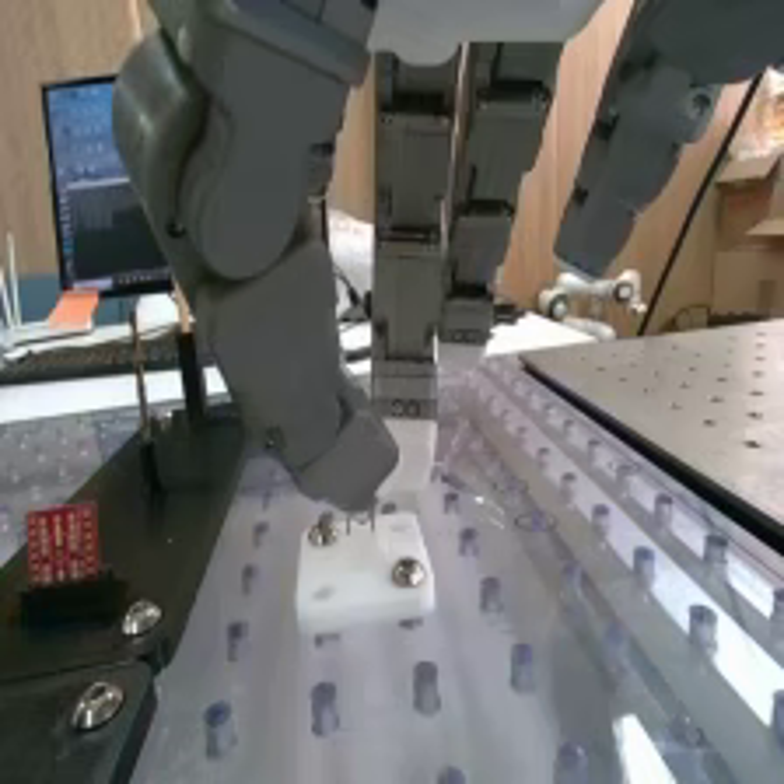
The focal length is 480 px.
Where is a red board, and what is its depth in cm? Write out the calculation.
Location: (64, 547)
Opposite edges: (30, 546), (97, 542)
Apparent size = sqrt((97 - 30)^2 + (546 - 542)^2) = 67 px
Real size: about 1.9 cm
Distance from the camera = focal length * real size / apparent size = 480 * 1.9 / 67 = 13.6 cm
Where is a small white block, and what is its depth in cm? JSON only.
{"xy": [358, 600], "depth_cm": 13.2}
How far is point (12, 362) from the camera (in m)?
0.87
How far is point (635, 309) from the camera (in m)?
2.50
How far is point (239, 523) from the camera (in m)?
0.19
